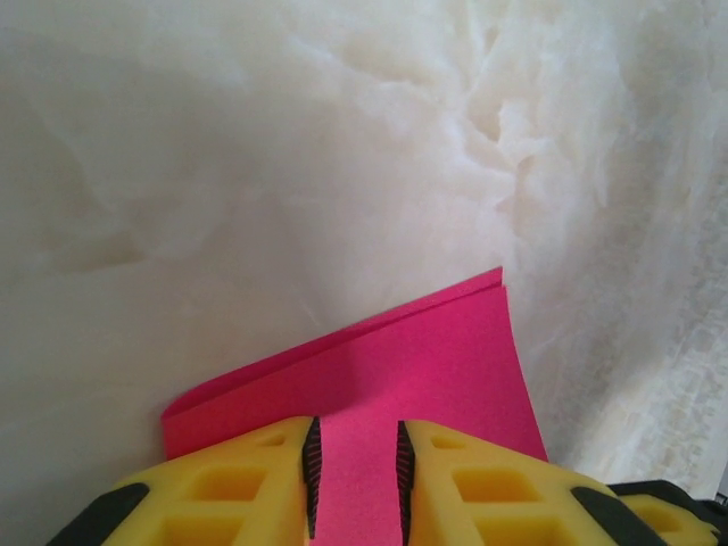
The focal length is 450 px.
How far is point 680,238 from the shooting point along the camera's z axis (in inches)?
8.44

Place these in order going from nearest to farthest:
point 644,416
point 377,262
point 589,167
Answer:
point 377,262
point 589,167
point 644,416

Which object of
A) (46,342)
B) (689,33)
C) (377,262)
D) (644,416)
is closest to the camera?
(46,342)

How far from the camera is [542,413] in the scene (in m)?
0.167

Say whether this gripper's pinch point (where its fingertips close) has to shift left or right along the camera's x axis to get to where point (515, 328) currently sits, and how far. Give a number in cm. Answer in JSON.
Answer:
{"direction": "right", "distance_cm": 4.9}

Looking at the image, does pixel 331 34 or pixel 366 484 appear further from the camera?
pixel 366 484

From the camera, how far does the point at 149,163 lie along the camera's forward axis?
6.4 cm

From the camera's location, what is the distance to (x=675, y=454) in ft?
1.080

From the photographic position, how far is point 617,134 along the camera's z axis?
0.487 feet

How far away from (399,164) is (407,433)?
0.053 metres

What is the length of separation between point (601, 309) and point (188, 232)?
0.164m

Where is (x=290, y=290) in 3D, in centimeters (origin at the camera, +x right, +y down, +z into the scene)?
(-1.2, 0.3, 8.4)

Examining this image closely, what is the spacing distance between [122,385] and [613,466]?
26.2 centimetres

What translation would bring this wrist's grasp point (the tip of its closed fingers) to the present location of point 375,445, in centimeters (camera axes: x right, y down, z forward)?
(0.4, 0.6, 1.4)

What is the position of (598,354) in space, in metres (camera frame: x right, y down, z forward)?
(0.102, 0.033, 0.187)

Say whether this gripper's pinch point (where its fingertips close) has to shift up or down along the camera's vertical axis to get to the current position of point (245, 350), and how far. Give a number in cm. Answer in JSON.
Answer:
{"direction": "up", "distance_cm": 2.1}

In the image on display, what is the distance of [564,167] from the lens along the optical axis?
0.133 metres

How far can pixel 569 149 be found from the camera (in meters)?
0.132

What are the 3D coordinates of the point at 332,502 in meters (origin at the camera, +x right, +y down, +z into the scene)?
(-0.006, 0.053, 0.104)

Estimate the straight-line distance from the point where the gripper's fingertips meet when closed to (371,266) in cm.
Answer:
3.7

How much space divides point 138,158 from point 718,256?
12.62 inches

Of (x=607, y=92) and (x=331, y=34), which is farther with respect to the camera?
(x=607, y=92)

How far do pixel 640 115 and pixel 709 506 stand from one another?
0.432ft

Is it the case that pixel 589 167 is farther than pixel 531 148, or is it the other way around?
pixel 589 167

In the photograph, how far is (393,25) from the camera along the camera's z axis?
8.3 centimetres

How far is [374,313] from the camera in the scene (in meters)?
0.099

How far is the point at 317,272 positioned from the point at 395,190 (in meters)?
0.024
